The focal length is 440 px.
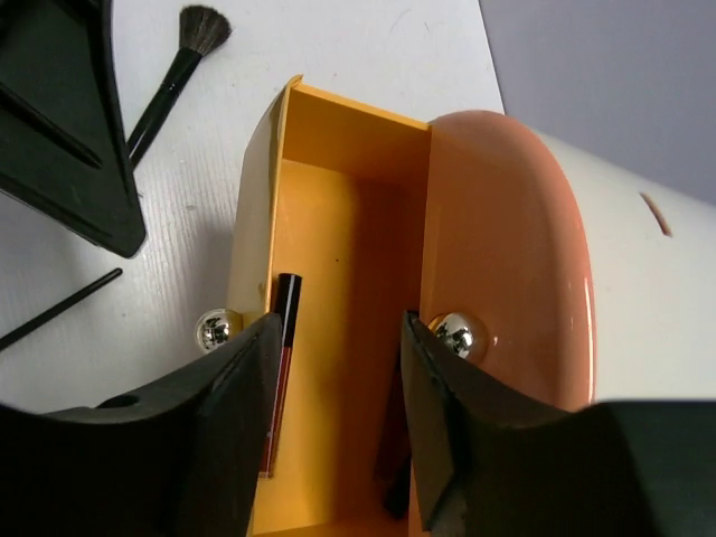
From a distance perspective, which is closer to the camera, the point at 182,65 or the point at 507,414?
the point at 507,414

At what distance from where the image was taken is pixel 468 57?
1.538 ft

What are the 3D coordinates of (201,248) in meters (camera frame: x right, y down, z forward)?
(-0.117, -0.020, 0.327)

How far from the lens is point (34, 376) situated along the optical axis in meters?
0.27

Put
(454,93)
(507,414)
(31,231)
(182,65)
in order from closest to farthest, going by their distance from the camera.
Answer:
(507,414) < (31,231) < (182,65) < (454,93)

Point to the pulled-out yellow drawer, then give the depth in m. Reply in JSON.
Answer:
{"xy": [336, 123], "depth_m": 0.211}

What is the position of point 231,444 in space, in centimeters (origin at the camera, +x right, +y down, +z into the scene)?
(-2.7, 3.6, 9.3)

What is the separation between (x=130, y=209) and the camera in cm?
16.2

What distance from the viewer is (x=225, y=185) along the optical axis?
1.117ft

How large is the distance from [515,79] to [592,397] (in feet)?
1.42

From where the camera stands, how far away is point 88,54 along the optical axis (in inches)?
5.53

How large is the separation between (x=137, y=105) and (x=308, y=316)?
0.21 meters

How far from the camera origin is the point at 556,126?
0.44m

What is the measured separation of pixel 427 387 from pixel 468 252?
3.75 inches

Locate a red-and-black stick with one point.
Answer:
(290, 304)

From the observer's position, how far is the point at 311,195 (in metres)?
0.26

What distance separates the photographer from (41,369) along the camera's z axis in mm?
275

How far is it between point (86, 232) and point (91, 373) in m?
0.18

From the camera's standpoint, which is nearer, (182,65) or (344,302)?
(344,302)
